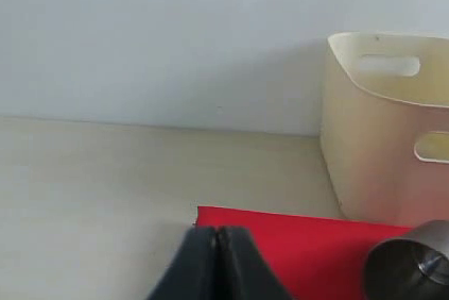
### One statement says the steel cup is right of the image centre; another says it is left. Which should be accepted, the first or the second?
the first

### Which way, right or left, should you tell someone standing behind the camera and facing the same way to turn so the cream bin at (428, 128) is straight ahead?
right

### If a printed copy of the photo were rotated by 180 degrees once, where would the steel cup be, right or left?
left

